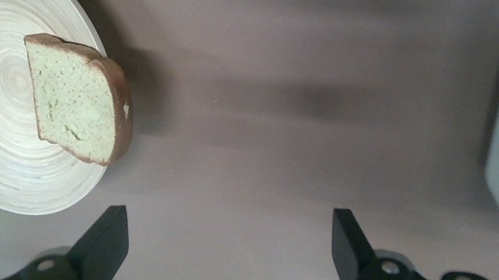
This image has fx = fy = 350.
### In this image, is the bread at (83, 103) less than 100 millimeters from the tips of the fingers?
No

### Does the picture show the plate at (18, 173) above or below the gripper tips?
Above

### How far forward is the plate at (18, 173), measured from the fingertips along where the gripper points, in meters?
0.279 meters

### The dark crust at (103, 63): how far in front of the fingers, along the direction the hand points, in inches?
6.6 inches

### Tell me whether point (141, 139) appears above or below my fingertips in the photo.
Above

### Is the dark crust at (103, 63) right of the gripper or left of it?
Left

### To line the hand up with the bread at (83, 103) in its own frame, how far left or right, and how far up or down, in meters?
Left by 0.159 meters and up by 0.024 meters

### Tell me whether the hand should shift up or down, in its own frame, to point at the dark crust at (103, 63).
Up

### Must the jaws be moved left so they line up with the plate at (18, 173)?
Yes

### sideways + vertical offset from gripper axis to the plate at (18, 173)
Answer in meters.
Left by 0.295 meters and down by 0.081 meters

